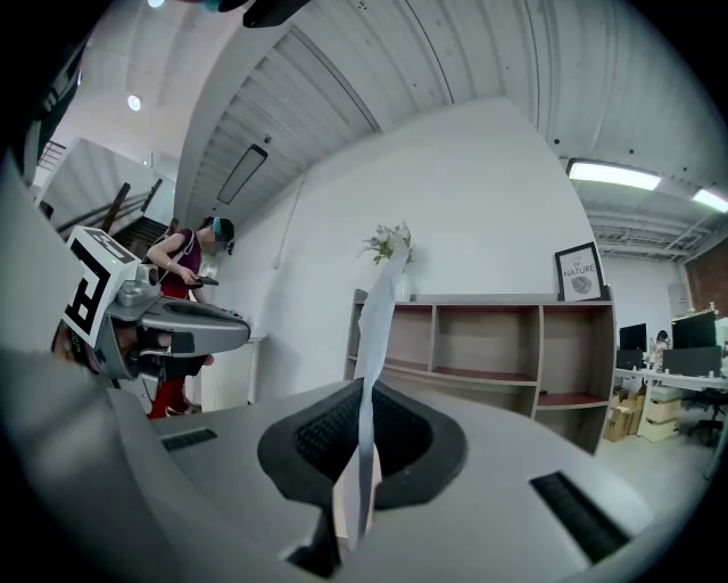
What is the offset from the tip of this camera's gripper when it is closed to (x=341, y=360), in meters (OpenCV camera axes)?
(-0.125, 0.289, 0.727)

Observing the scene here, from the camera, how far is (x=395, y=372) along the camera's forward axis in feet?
2.201

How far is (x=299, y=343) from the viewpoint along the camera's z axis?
1.028 m

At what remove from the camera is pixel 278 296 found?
1.299m

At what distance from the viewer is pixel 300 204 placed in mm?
1559

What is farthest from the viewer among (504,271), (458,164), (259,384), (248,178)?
(248,178)

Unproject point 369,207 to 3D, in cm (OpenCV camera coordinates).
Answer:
(0.8, -54.2, 102.0)

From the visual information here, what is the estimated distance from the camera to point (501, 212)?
0.600 metres

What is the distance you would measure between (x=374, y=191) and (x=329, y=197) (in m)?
0.470

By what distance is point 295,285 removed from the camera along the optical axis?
3.966 ft

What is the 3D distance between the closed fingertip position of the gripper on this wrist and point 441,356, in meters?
0.599

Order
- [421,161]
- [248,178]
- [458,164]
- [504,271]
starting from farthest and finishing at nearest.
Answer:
[248,178]
[421,161]
[458,164]
[504,271]

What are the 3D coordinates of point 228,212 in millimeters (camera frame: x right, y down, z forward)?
(-2733, -1582, 2619)

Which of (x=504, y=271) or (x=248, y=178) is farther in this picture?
(x=248, y=178)

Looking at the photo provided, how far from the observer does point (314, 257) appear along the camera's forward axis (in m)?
1.167

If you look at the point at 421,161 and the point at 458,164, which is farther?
the point at 421,161

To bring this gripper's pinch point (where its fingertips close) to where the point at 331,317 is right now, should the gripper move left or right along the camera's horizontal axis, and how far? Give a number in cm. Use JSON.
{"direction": "left", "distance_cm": 19.6}

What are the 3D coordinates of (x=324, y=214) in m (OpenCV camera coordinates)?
(-0.340, -0.620, 1.261)

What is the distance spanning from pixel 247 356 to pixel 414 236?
116.9 cm

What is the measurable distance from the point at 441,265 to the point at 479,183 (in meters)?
0.488

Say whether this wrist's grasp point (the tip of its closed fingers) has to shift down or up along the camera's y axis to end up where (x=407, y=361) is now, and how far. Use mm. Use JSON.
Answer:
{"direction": "down", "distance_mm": 223}

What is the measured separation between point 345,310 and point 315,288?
11.82 inches

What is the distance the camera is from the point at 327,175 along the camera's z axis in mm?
1464

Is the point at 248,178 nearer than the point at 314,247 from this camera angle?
No

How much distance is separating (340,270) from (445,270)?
0.581m

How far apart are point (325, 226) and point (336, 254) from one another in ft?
1.032

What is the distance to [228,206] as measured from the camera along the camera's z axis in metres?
2.461
